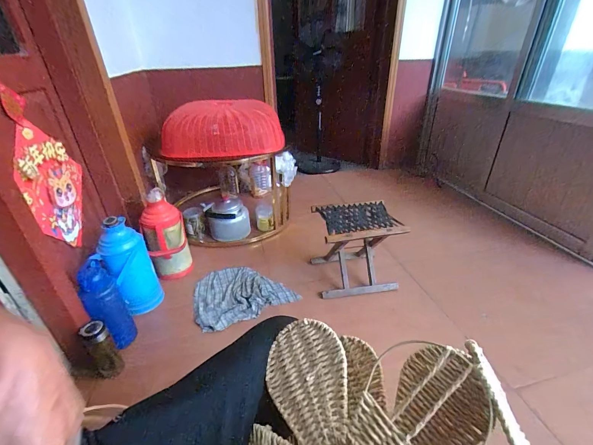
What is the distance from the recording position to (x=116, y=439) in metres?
0.353

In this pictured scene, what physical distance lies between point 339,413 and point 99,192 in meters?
1.328

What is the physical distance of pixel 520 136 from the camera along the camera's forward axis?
1.622 meters

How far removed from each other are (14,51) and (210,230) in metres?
0.915

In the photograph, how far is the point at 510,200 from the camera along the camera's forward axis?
170.1cm

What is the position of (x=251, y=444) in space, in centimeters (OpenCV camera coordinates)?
(-5.6, 27.6, 36.0)

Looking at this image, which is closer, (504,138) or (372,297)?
(372,297)

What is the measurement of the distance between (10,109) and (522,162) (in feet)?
7.255

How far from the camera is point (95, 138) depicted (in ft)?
3.706

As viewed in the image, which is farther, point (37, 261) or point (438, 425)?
point (37, 261)

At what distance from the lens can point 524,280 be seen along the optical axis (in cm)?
138.3

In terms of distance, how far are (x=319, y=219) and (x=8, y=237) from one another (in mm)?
1203

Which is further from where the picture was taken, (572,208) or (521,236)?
(521,236)

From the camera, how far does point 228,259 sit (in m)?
1.429

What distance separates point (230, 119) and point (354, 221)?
2.361 feet

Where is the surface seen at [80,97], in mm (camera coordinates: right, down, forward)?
(-773, -446, 1036)

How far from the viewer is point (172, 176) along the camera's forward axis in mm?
1951

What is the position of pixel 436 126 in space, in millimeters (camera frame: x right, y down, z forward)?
(1086, -744, 2242)

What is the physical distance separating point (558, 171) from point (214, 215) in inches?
69.20

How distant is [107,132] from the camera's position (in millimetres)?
1124

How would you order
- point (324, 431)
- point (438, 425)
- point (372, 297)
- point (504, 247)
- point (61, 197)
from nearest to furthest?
point (324, 431)
point (438, 425)
point (61, 197)
point (372, 297)
point (504, 247)

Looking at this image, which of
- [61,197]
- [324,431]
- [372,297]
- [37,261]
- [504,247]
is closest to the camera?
[324,431]

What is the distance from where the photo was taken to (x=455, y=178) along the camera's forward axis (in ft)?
6.606
